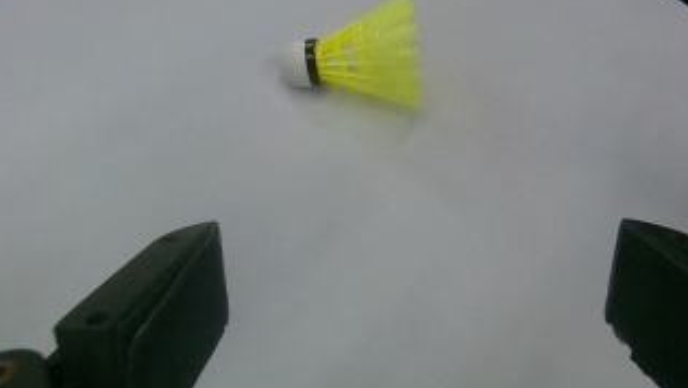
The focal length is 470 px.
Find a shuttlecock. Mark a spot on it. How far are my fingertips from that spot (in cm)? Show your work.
Where the fingertips would meet: at (413, 242), depth ~ 11.2 cm
Shuttlecock: at (366, 55), depth ~ 25.7 cm
Ahead = object depth - fingertip depth = 25.7 - 11.2 = 14.5 cm
Right of the fingertips ~ -1.2 cm
Down from the fingertips ~ -9.4 cm
Straight-line distance = sqrt(ahead**2 + right**2 + down**2) = sqrt(14.5**2 + (-1.2)**2 + (-9.4)**2) = 17.3 cm
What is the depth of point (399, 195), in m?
0.26
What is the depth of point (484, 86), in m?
0.31
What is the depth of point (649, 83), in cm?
34.2
